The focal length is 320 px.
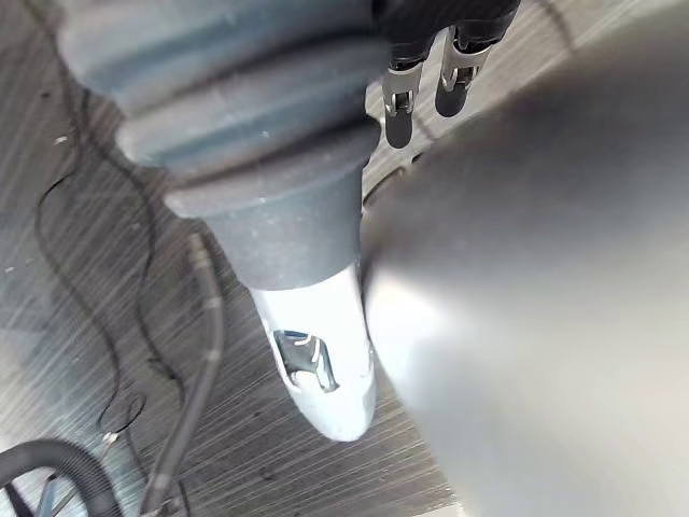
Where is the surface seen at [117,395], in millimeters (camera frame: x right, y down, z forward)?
(-566, 321, 839)

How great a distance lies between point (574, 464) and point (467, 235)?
48 millimetres

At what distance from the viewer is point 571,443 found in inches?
2.37

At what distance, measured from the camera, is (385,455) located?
0.69 m

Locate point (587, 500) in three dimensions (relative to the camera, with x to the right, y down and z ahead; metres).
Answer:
(0.048, 0.044, 0.061)

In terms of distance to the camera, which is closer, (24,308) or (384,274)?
(384,274)

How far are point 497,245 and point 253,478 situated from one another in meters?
0.91

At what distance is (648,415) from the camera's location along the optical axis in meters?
0.04

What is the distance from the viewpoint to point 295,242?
6.4cm

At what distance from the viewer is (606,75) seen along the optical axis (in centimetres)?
6.1

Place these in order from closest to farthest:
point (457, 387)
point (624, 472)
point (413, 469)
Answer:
point (624, 472), point (457, 387), point (413, 469)

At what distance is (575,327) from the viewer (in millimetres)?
47

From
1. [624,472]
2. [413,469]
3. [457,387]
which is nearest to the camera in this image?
[624,472]

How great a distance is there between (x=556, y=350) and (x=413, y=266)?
0.112 ft

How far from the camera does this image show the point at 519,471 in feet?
0.23

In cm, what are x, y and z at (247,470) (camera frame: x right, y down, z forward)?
(-21.7, 47.8, 78.3)

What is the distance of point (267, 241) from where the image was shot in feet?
0.21

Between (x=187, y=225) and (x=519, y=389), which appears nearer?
(x=519, y=389)

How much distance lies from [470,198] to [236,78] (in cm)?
5.3

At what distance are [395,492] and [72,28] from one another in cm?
84.3

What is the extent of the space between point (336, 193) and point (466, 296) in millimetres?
32

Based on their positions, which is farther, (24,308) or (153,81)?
(24,308)

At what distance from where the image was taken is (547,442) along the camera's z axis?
6.3 centimetres
